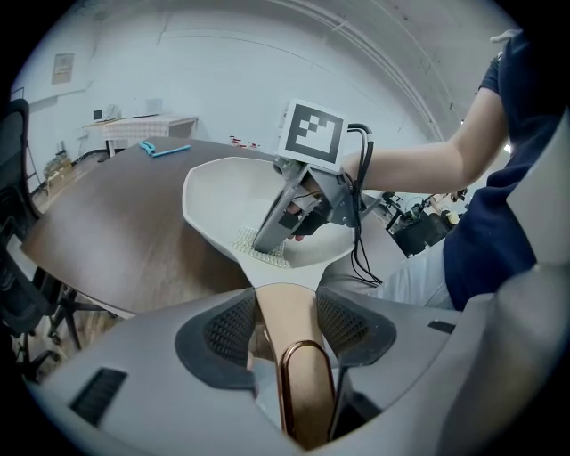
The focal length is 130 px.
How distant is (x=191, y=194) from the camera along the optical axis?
6.48 inches

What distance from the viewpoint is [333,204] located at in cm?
14.3

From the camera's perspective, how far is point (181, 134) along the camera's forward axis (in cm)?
151.3

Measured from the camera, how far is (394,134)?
265.0 cm

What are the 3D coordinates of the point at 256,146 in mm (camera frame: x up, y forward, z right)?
(1430, 2239, -531)

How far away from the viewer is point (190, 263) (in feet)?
0.569

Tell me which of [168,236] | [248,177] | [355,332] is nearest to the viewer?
[355,332]

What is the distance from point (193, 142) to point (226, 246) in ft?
2.457

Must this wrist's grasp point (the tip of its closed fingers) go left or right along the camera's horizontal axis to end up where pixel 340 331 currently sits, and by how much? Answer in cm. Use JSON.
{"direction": "right", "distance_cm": 3.3}

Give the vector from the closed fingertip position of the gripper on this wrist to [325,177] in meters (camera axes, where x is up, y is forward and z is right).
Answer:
(0.101, 0.020, 0.032)

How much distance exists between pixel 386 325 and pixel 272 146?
280.7 centimetres

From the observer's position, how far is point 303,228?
19.4 centimetres

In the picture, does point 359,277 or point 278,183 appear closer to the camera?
point 359,277

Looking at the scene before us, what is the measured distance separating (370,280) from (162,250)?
411mm

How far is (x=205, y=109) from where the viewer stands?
65.44 inches

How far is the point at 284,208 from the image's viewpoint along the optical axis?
0.152 metres

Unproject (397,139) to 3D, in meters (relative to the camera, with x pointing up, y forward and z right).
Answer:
(2.394, 2.749, 3.135)

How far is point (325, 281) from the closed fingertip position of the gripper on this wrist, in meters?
0.145

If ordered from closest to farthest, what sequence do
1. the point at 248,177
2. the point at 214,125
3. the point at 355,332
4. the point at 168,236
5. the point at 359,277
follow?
the point at 355,332 → the point at 168,236 → the point at 359,277 → the point at 248,177 → the point at 214,125

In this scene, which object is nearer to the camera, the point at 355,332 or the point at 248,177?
the point at 355,332

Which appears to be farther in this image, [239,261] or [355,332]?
[239,261]

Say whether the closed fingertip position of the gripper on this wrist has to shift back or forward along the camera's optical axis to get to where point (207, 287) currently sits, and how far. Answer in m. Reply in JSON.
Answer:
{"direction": "forward", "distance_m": 0.049}

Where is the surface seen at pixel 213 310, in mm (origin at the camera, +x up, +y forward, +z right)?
(-51, 66, -43)

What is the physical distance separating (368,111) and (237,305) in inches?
150.38

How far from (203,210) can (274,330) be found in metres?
0.194

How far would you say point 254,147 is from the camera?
2.189 m

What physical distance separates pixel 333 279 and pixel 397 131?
4610 millimetres
